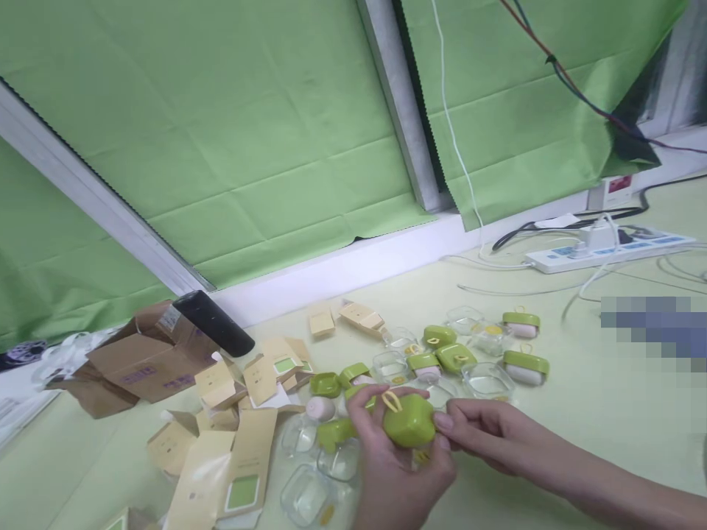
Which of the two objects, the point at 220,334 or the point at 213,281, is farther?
the point at 213,281

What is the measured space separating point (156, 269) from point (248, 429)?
1.739 ft

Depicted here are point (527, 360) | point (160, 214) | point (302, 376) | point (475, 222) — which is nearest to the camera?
point (527, 360)

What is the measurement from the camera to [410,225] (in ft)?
2.235

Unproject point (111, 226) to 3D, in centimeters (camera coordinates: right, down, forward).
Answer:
(-57.2, -12.0, 48.4)

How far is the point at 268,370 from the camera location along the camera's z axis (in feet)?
1.256

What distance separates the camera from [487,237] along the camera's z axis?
0.701 m

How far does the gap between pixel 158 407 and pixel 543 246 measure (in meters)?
0.987

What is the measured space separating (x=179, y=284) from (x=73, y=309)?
380 millimetres

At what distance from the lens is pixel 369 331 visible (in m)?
0.460

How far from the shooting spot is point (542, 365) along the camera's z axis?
0.322 m

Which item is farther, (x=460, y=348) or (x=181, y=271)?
(x=181, y=271)

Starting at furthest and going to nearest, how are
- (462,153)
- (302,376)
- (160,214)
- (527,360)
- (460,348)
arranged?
(462,153)
(160,214)
(302,376)
(460,348)
(527,360)

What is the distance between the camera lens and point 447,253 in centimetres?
68.7

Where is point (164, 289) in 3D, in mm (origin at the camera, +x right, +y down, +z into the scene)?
(-564, 97, 635)

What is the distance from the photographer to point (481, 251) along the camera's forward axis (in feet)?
2.234

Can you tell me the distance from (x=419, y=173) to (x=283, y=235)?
422 mm

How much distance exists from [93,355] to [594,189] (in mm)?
1279

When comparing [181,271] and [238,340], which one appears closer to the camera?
[238,340]

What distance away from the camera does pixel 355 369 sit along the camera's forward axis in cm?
37.0

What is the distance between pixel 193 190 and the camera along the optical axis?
1.684 ft

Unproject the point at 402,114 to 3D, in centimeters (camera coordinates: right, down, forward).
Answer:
(10.9, -45.8, 55.4)

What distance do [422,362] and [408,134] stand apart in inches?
25.28
